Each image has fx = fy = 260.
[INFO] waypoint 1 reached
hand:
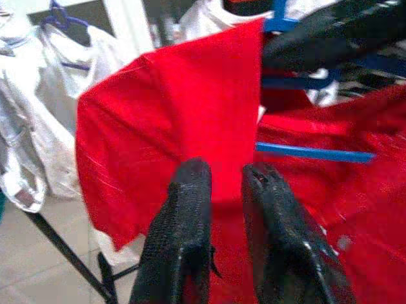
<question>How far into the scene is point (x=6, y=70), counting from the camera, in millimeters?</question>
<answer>357</answer>
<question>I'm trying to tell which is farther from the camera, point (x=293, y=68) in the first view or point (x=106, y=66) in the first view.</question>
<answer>point (x=106, y=66) in the first view</answer>
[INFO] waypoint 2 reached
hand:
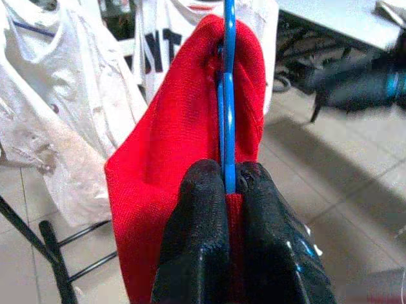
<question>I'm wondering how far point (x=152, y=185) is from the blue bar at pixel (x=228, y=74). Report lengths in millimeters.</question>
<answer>58</answer>
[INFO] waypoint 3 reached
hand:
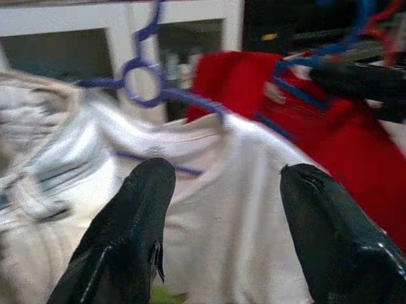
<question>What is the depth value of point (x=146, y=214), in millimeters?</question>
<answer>69</answer>
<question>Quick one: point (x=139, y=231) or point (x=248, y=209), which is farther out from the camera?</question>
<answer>point (x=248, y=209)</answer>
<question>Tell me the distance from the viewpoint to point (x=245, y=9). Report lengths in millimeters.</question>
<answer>865</answer>
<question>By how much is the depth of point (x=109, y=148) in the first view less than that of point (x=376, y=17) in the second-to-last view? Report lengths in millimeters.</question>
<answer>469</answer>
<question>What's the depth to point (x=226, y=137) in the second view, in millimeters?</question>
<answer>92</answer>
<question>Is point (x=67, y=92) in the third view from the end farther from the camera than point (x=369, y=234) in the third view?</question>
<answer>Yes.</answer>
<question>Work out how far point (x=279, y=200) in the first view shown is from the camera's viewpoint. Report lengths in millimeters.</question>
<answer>69</answer>
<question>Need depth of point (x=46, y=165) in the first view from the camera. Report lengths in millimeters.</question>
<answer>420</answer>
